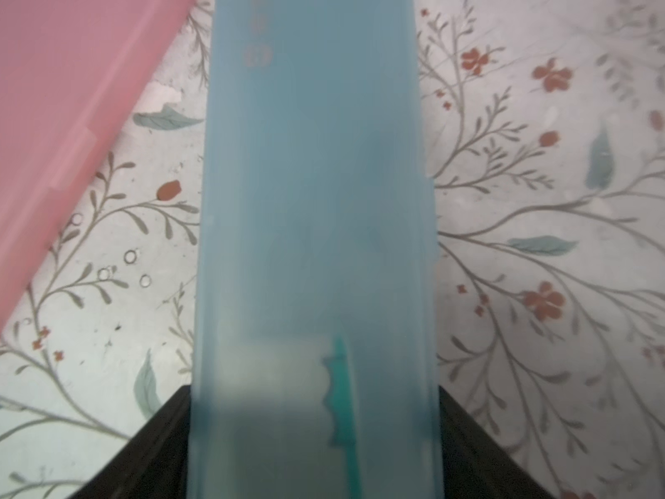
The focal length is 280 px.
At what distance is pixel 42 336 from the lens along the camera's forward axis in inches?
4.25

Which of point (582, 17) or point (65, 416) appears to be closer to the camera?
point (65, 416)

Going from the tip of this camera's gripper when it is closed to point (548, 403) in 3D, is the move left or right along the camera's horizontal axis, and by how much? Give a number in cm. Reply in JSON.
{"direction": "right", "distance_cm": 9.3}

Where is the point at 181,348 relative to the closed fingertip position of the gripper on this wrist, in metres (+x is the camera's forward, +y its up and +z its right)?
(0.016, 0.011, -0.055)

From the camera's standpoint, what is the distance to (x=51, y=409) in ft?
0.34

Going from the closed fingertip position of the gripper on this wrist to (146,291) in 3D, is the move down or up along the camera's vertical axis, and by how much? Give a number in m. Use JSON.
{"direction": "up", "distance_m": 0.033}

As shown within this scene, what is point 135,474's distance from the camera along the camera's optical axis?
0.201 ft

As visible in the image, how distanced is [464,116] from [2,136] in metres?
0.19

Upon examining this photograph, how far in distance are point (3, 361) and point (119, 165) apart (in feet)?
0.29

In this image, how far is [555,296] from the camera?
0.12 meters

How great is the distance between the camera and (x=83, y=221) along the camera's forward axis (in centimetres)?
11.5

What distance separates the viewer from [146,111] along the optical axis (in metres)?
0.12

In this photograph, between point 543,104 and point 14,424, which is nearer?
point 14,424

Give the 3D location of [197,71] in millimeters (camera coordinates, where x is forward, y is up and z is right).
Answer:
(128, 79, -65)

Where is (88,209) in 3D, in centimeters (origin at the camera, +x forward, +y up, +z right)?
(11.6, 1.7, -10.9)

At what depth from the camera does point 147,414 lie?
107mm

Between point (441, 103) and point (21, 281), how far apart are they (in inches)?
7.72

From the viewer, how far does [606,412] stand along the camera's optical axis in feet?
0.39

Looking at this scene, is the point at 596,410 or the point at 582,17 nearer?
the point at 596,410

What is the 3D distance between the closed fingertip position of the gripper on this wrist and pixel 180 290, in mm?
69

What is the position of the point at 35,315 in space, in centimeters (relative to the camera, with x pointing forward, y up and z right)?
(10.9, -2.6, -12.6)

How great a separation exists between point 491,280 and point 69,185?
7.07 inches

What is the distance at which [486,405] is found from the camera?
11.7 centimetres

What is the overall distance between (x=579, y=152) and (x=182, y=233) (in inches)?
7.09
